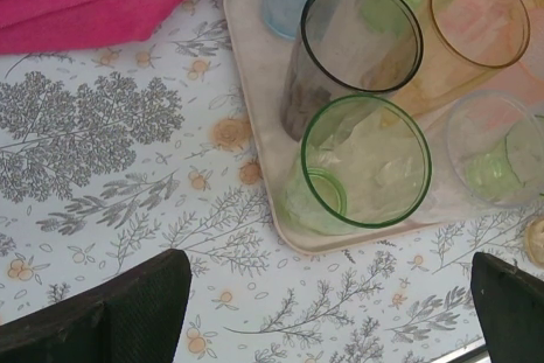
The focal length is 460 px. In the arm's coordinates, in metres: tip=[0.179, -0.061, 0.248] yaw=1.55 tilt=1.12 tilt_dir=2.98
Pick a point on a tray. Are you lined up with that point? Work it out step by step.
Tray: at (260, 50)
Going straight down, the gripper lands at: (250, 289)
Gap right in the picture: about -0.002 m
Gap up in the picture: about 0.217 m
Picture right, in the arm's axes = (cos(yaw), sin(yaw)) = (cos(1.55), sin(1.55)) = (0.021, 1.000)
Picture up, in the arm's axes = (-sin(yaw), cos(yaw)) = (-1.000, 0.021)
Move = gap right * picture right + gap up * picture up = -0.002 * (0.021, 1.000) + 0.217 * (-1.000, 0.021) = (-0.217, 0.003) m
Goal = tip + move = (0.179, -0.061) + (-0.217, 0.003) = (-0.038, -0.058) m
Length of the move = sqrt((-0.217)^2 + 0.003^2) = 0.217 m
Lined up (within 0.02 m)? 0.217 >= 0.02, so no
